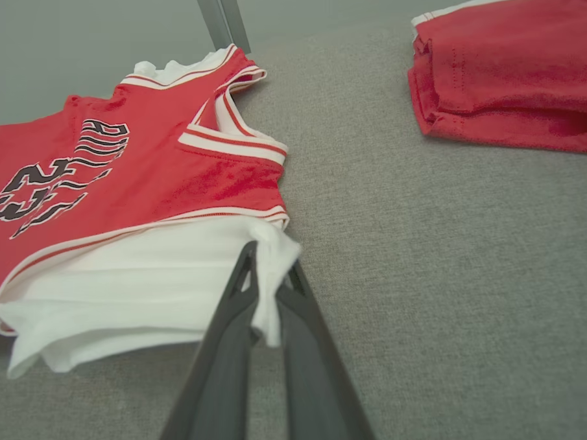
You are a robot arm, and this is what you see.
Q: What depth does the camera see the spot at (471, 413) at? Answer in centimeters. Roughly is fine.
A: Around 14cm
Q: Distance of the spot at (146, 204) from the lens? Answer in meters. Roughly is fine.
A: Around 0.21m
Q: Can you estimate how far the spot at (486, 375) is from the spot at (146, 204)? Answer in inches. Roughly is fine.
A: Around 8in
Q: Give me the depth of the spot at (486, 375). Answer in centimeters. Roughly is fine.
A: Around 14cm
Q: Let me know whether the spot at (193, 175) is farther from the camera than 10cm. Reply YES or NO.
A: YES
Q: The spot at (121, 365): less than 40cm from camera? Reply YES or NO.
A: YES
